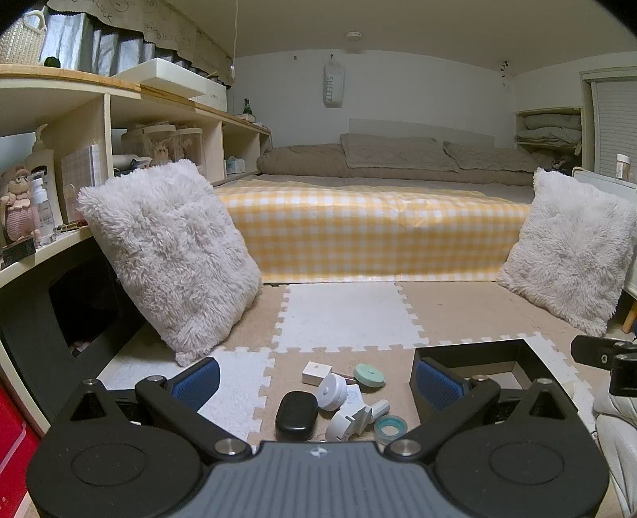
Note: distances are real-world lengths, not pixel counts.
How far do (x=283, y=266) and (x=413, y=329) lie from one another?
386mm

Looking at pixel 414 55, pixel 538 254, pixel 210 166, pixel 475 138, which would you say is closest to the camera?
pixel 538 254

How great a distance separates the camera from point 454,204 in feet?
2.27

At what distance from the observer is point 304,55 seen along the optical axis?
1.64 metres

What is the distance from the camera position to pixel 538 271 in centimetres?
60.5

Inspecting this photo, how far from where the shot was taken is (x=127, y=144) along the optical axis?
0.68 meters

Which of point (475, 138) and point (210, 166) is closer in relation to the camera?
point (210, 166)

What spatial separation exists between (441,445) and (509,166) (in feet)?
7.44

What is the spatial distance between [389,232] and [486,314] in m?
0.31

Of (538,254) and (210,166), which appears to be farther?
(210,166)

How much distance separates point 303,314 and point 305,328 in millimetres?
62

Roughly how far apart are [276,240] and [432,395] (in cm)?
66.8

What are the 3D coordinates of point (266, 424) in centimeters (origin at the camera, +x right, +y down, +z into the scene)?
(-7.1, 18.4, 37.7)

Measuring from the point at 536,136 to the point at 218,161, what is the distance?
2.15 meters

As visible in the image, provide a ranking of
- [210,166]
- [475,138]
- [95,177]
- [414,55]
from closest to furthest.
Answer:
1. [95,177]
2. [210,166]
3. [414,55]
4. [475,138]

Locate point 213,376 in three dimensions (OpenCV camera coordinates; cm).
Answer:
(-5.0, 4.1, 13.4)

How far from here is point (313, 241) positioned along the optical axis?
739mm

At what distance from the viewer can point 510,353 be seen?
403 millimetres

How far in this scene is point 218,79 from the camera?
5.004 ft

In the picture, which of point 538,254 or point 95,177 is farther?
point 538,254

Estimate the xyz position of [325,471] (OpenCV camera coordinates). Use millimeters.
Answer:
(2, 37, 54)

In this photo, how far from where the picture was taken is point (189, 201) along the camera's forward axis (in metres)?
0.53

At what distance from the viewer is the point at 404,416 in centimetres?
37.8
